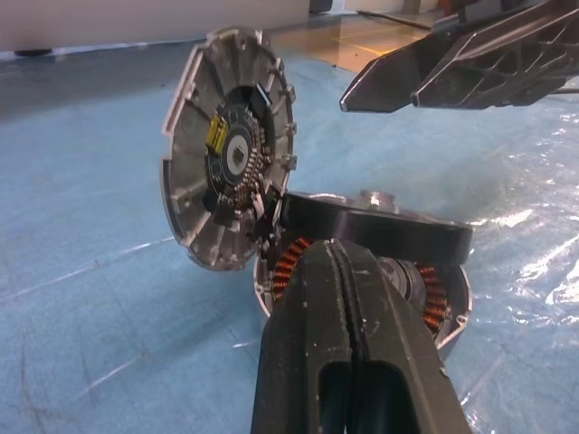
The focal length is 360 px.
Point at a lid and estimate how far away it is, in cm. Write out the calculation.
Position in the image: (230, 127)
Edge pixels: (228, 28), (228, 268)
Size in the image = 268 - 28 = 240 px
Real size ≈ 8.5 cm
Distance = focal length × real size / size in the image = 360 × 8.5 / 240 = 12.8 cm
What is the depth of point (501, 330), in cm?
17.5
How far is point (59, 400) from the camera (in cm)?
14.1
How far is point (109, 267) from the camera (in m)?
0.199
